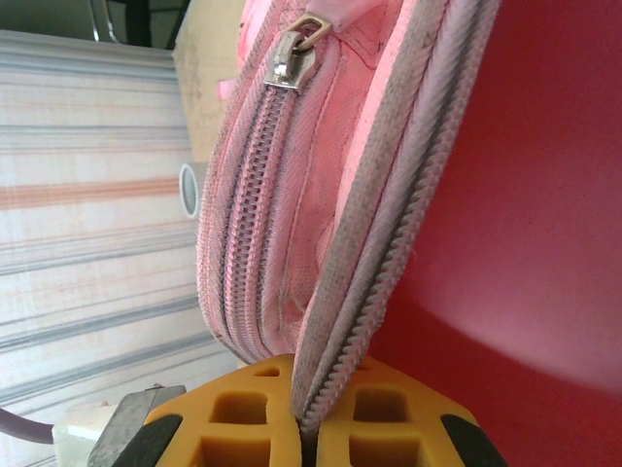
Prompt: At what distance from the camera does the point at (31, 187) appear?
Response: 619 mm.

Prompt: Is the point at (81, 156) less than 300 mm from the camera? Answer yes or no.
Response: No.

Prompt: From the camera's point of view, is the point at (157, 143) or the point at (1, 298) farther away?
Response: The point at (157, 143).

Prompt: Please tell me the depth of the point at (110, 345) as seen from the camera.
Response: 639 mm.

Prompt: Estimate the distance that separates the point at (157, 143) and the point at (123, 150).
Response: 64 mm.

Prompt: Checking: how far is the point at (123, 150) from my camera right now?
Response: 703 mm.

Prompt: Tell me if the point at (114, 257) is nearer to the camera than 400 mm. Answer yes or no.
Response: No.

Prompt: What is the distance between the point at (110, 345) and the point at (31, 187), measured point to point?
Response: 293 mm.

